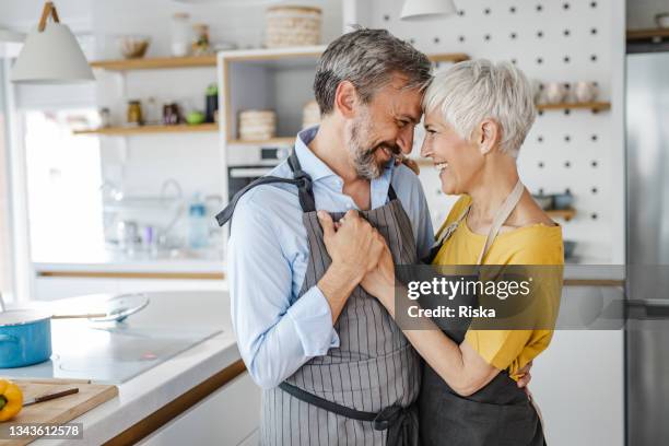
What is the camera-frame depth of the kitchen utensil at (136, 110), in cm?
498.0
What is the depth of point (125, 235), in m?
5.10
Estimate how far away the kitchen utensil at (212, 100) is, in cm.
478.5
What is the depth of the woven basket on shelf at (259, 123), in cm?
443.4
